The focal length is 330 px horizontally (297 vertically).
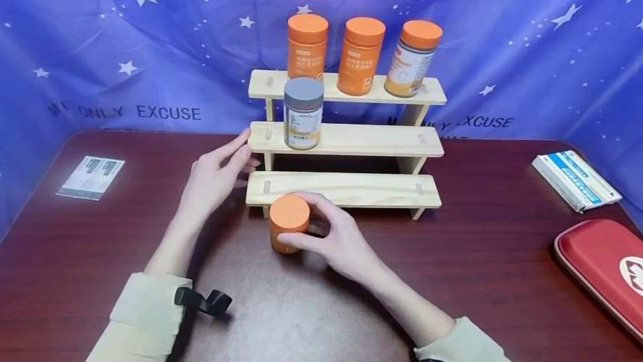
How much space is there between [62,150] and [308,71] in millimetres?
472

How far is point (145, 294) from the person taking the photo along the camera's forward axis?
363mm

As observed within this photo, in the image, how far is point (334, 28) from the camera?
18.24 inches

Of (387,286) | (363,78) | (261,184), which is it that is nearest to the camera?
(387,286)

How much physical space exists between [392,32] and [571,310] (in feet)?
1.668

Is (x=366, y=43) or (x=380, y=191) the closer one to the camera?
(x=366, y=43)

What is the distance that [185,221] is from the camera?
0.409m

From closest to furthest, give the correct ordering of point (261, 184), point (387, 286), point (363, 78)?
point (387, 286)
point (363, 78)
point (261, 184)

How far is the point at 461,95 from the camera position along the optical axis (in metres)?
0.573

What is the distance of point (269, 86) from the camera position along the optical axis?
1.597 feet

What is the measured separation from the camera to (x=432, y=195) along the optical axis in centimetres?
52.6

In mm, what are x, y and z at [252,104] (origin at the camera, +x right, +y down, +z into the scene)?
(-127, -156, 602)

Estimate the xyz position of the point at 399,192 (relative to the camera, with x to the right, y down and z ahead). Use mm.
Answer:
(122, 20, 523)

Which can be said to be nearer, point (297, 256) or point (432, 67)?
point (297, 256)

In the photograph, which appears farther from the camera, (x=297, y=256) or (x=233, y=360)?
(x=297, y=256)

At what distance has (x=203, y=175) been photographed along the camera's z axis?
434mm

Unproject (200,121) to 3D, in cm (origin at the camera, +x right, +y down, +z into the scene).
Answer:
(-23.5, -12.9, 63.7)

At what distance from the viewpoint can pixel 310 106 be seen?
16.75 inches

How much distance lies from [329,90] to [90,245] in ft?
1.399

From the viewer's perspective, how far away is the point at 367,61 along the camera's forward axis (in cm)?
44.0

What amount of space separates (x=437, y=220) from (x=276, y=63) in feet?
1.279

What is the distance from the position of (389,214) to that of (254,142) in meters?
0.254

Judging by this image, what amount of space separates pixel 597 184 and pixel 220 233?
65.6 cm
